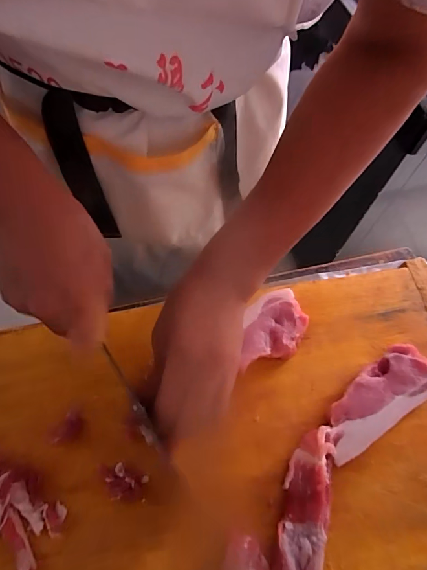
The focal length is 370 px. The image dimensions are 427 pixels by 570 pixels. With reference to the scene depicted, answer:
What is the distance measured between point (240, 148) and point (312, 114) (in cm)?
12.2

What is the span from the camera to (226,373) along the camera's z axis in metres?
0.32

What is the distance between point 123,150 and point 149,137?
28 mm

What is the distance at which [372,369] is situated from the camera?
15.33 inches

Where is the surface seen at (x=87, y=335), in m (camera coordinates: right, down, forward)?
(-0.094, 0.037, 0.286)

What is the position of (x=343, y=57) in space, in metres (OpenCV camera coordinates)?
(0.108, -0.188, 0.294)

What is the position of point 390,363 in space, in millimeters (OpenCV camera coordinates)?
(184, 81, 387)

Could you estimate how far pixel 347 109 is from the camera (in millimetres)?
305

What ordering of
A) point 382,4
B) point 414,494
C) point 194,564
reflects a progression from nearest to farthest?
point 382,4
point 194,564
point 414,494

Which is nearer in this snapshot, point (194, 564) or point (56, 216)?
point (56, 216)

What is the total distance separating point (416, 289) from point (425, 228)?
139.9 centimetres

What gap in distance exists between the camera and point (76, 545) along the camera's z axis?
0.32 metres

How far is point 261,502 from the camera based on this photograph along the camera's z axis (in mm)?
348

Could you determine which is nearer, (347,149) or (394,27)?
(394,27)

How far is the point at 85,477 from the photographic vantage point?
34.3 cm

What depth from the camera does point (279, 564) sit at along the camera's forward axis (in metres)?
0.33

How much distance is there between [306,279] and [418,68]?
269mm

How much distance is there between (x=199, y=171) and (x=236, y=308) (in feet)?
0.55

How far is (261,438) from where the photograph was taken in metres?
0.37

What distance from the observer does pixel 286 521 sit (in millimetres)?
332

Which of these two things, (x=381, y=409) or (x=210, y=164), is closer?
(x=381, y=409)

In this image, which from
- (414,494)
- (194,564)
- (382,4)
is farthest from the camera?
(414,494)

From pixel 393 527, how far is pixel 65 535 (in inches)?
11.24
